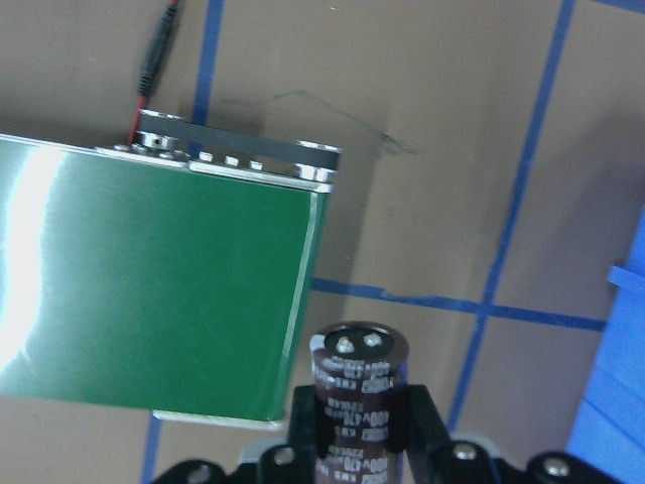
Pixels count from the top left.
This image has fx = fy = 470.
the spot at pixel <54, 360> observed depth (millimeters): 267
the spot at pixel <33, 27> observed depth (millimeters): 288
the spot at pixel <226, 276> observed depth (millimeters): 264
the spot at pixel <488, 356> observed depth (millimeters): 367
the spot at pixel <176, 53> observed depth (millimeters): 298
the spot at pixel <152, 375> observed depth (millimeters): 272
